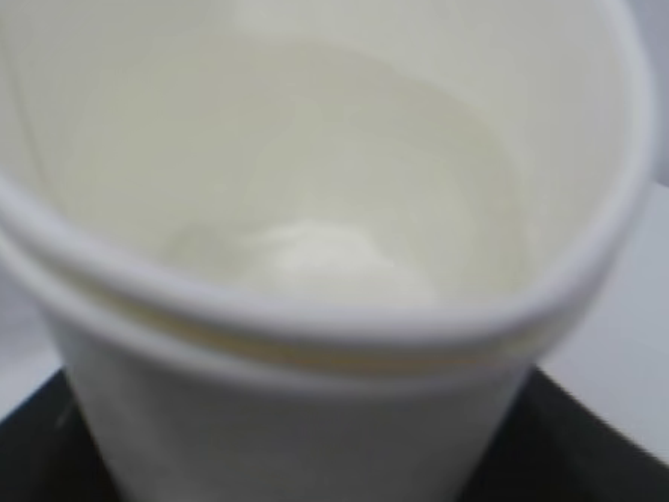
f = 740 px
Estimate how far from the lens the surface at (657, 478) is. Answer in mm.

78 millimeters

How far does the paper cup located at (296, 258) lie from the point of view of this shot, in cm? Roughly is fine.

14 centimeters

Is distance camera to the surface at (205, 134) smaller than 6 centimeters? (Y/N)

N

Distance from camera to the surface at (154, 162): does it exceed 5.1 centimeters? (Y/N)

Y

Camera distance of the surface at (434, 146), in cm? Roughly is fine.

12 centimeters

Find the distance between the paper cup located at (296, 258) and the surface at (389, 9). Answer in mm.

51 millimeters

